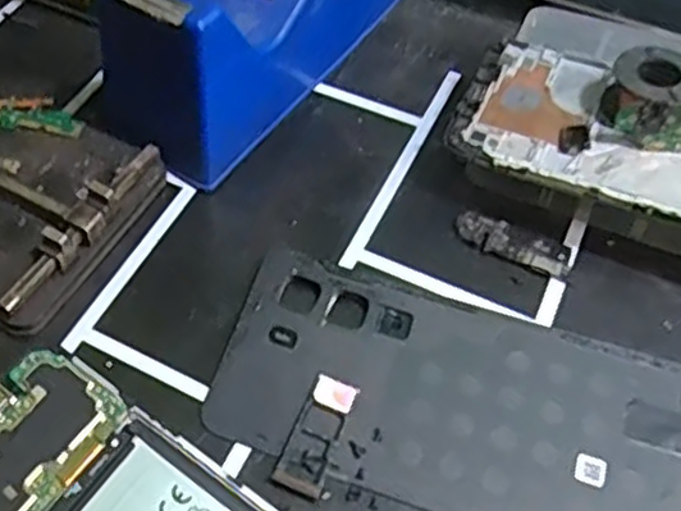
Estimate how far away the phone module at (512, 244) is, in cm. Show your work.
Edges: (454, 222), (570, 265)
Physical size ≈ 4.6 cm
Apparent size = √((570 − 454)² + (265 − 222)²) = 124 px
Focal length ≈ 810 px
Depth = focal length × physical size / apparent size = 810 × 4.6 / 124 = 30.0 cm
